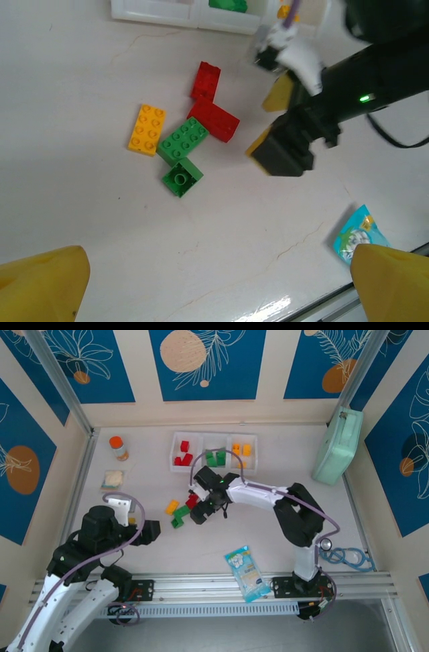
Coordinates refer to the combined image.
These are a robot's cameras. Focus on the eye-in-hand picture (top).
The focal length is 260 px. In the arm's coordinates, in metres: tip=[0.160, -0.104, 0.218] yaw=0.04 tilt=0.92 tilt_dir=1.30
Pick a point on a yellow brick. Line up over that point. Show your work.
Yellow brick: at (148, 128)
Spot straight below the gripper: (144, 269)
Error right in the image: about -0.013 m
Error up in the image: about 0.158 m
Image right, in the arm's axes = (cos(yaw), sin(yaw)) = (cos(0.04), sin(0.04)) = (0.999, 0.040)
Image up, in the arm's axes = (-sin(yaw), cos(yaw)) = (-0.040, 0.999)
Move = error right * image right + error up * image up = -0.013 * (0.999, 0.040) + 0.158 * (-0.040, 0.999) = (-0.019, 0.157) m
New position = tip + move = (0.160, -0.104) + (-0.019, 0.157) = (0.141, 0.053) m
Length of the move = sqrt((-0.019)^2 + 0.157^2) = 0.158 m
Already lined up (within 0.02 m)? 0.158 >= 0.02, so no
